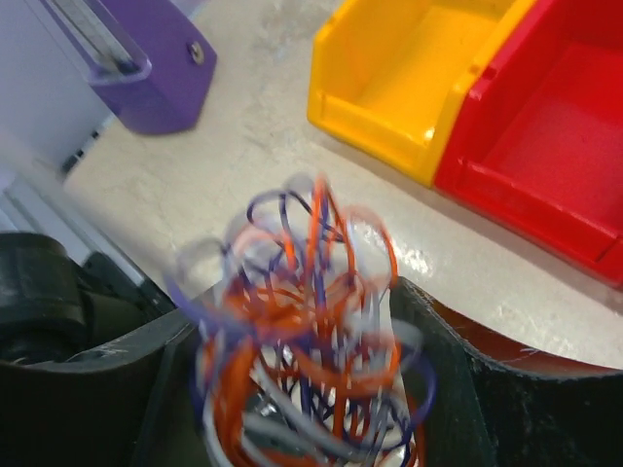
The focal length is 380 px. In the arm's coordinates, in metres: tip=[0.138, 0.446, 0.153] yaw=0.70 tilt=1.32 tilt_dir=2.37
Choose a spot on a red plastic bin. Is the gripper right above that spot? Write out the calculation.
Red plastic bin: pixel (532, 158)
Going straight down, the gripper lands at: (387, 340)
Gap right in the picture ≈ 0.113 m
Gap up in the picture ≈ 0.119 m
Picture right, in the arm's axes = (cos(yaw), sin(yaw)) = (cos(0.70), sin(0.70)) = (0.765, 0.644)
Picture up, in the arm's axes = (-sin(yaw), cos(yaw)) = (-0.644, 0.765)
Move = gap right × picture right + gap up × picture up = 0.113 × (0.765, 0.644) + 0.119 × (-0.644, 0.765) = (0.010, 0.164) m
Target = tip + move = (0.138, 0.446) + (0.010, 0.164) = (0.148, 0.610) m
Length of the move = √(0.010² + 0.164²) = 0.164 m
Lined up (within 0.02 m)? 0.164 ≥ 0.02, so no
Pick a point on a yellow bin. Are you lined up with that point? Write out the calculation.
Yellow bin: pixel (396, 63)
Going straight down, the gripper lands at: (387, 340)
Gap right in the picture ≈ 0.028 m
Gap up in the picture ≈ 0.233 m
Picture right, in the arm's axes = (cos(yaw), sin(yaw)) = (cos(0.70), sin(0.70)) = (0.765, 0.644)
Picture up, in the arm's axes = (-sin(yaw), cos(yaw)) = (-0.644, 0.765)
Move = gap right × picture right + gap up × picture up = 0.028 × (0.765, 0.644) + 0.233 × (-0.644, 0.765) = (-0.129, 0.196) m
Target = tip + move = (0.138, 0.446) + (-0.129, 0.196) = (0.009, 0.642) m
Length of the move = √((-0.129)² + 0.196²) = 0.235 m
Lined up (within 0.02 m)? 0.235 ≥ 0.02, so no
